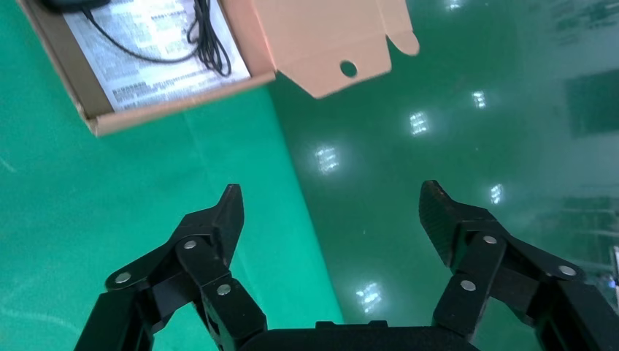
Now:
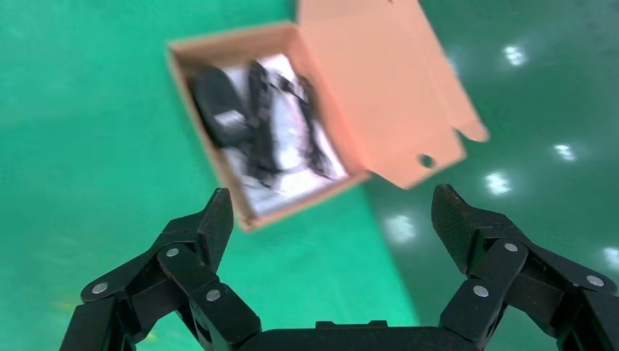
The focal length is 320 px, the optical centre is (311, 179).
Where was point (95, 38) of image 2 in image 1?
out of view
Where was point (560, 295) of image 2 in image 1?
on the gripper
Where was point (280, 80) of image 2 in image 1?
out of view
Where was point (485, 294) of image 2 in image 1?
on the gripper
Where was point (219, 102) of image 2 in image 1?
out of view
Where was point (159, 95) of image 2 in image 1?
out of view
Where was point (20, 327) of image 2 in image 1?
out of view
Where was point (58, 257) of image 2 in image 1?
out of view
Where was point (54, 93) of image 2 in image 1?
out of view
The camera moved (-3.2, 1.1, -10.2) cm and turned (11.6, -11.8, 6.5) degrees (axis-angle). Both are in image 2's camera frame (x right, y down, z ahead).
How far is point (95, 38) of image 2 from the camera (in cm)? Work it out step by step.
Same point in image 1: out of view, so can't triangulate
Depth by eye ≈ 39.1 cm
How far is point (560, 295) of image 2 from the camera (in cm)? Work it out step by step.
Same point in image 1: it moves with the camera, so can't triangulate
Depth by eye ≈ 8.8 cm
